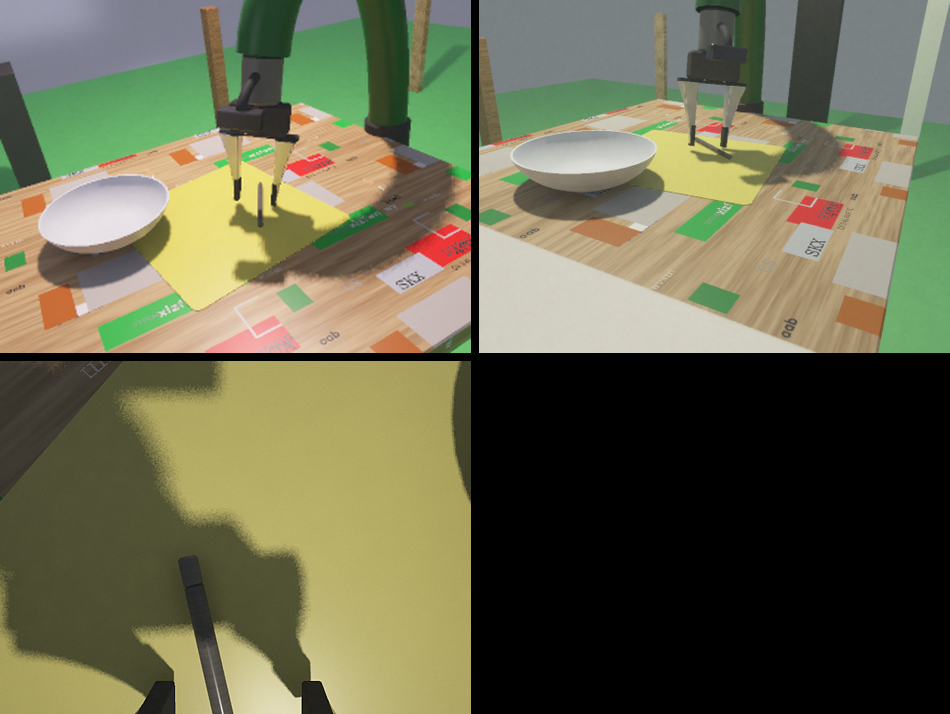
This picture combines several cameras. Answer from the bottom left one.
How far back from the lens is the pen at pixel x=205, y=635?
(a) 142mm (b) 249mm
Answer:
a
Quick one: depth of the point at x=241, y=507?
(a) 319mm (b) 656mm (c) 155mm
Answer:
c
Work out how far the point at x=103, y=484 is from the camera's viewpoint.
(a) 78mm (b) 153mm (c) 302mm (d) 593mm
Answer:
b
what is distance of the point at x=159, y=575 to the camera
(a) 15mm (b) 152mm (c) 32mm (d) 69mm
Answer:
b
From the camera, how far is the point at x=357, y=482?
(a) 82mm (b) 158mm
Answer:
b
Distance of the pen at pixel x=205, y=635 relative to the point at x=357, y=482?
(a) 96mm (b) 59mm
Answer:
a
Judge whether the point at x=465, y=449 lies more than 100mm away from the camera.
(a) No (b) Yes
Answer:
b
